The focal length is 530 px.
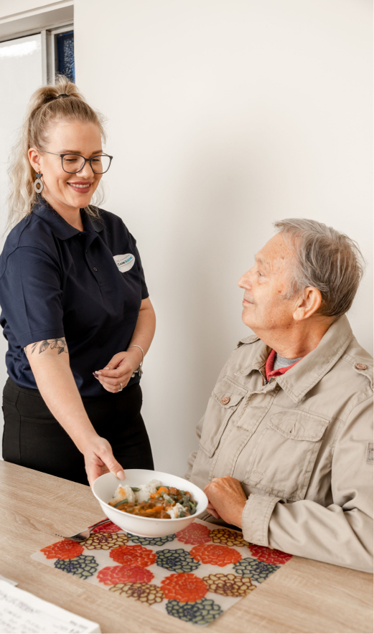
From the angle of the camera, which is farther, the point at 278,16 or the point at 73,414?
the point at 278,16

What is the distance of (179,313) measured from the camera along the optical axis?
2492 millimetres

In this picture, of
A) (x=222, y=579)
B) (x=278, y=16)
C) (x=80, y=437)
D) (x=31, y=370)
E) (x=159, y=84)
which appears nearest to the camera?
(x=222, y=579)

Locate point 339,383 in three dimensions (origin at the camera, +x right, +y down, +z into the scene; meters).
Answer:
(0.40, 0.17, 1.39)

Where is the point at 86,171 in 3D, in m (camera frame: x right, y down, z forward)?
(-0.33, -0.47, 1.71)

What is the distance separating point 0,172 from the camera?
326cm

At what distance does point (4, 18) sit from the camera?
2.91 metres

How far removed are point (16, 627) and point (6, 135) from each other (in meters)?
2.91

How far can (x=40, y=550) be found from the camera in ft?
3.92

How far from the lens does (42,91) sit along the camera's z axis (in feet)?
5.84

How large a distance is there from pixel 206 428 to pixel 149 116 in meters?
1.50

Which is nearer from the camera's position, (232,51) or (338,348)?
(338,348)

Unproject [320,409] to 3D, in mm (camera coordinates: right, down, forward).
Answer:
(348, 240, 1377)

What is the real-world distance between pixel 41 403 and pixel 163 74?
153cm

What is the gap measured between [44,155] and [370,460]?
134 cm

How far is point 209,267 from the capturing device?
2.34 metres

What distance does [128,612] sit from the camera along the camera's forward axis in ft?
3.26

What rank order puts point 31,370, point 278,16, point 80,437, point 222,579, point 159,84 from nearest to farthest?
point 222,579 → point 80,437 → point 31,370 → point 278,16 → point 159,84

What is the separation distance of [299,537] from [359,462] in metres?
0.22

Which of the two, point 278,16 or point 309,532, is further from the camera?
point 278,16

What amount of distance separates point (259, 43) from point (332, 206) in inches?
27.9

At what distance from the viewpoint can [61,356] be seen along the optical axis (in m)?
1.51

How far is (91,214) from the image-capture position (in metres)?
1.95
